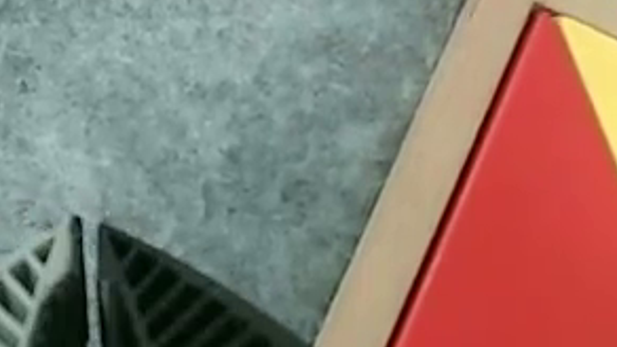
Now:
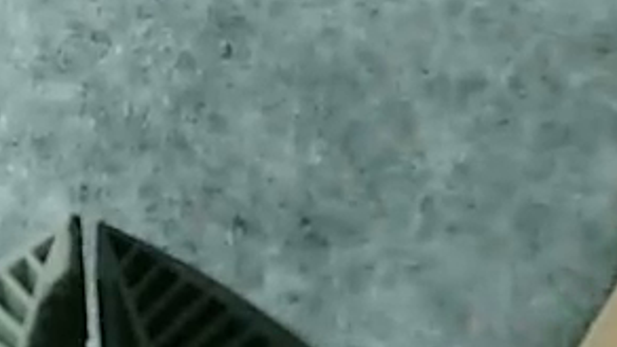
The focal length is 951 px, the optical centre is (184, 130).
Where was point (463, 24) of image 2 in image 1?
[212, 43]
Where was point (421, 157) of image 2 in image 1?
[195, 153]
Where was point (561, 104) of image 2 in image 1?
[302, 96]
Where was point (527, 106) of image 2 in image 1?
[275, 101]
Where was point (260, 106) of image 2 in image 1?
[58, 127]
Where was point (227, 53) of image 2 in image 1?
[25, 88]
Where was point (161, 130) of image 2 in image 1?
out of view
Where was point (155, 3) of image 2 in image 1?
out of view
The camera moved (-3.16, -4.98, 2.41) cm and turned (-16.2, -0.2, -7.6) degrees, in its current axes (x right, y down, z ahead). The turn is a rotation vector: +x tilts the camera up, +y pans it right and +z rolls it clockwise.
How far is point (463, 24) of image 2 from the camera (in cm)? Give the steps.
In image 1: (212, 43)
Lens distortion: small
Without the rotation = (212, 43) rotated by (16.2, 0.2, 7.6) degrees = (248, -237)
Disparity in y = -237 − 24 = -261 px
Pixels from centre = -237 − 130 = -367 px
Depth = (focal length × move down − pixels from centre × move ahead) ÷ disparity = (951 × (-4.98) − (-367) × 2.41) ÷ (-261) = (-4735.98 − (-884.47)) ÷ (-261) = -3851.51 ÷ (-261) = 14.8 cm
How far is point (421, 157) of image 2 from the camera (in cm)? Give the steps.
In image 1: (195, 153)
Lens distortion: small
Without the rotation = (195, 153) rotated by (16.2, 0.2, 7.6) degrees = (214, -119)
Disparity in y = -119 − 157 = -276 px
Pixels from centre = -119 − 130 = -249 px
Depth = (focal length × move down − pixels from centre × move ahead) ÷ disparity = (951 × (-4.98) − (-249) × 2.41) ÷ (-276) = (-4735.98 − (-600.09)) ÷ (-276) = -4135.89 ÷ (-276) = 15.0 cm
